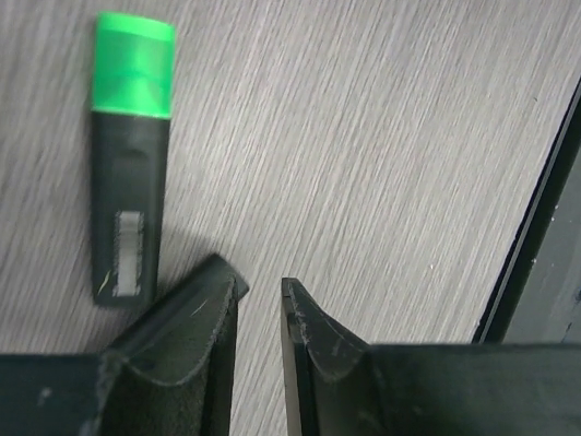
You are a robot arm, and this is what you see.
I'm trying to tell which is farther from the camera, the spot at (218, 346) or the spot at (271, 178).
Measured from the camera, the farther of the spot at (218, 346) and the spot at (271, 178) is the spot at (271, 178).
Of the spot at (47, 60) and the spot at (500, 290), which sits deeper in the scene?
Of the spot at (47, 60) and the spot at (500, 290), the more remote from the camera is the spot at (500, 290).
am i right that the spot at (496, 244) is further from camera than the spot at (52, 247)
yes
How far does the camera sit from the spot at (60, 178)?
The estimated depth of the spot at (60, 178) from the camera is 15.4 cm.
